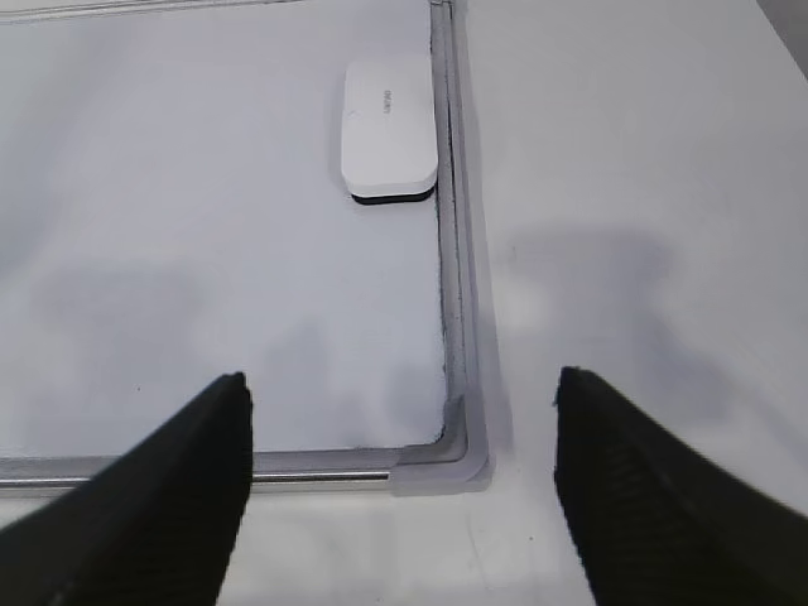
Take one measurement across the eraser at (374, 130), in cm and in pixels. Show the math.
Physical size ≈ 6.2 cm
Edges: (340, 132), (436, 127)
Size in pixels = √((436 − 340)² + (132 − 127)²) = 96 px
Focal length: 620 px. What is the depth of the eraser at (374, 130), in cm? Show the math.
Distance = focal length × physical size / size in pixels = 620 × 6.2 / 96 = 40.0 cm
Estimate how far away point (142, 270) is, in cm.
38.5
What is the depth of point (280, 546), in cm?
29.4
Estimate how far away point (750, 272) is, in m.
0.361
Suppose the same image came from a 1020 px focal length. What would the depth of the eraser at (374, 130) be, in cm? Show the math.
Distance = focal length × physical size / size in pixels = 1020 × 6.2 / 96 = 65.9 cm
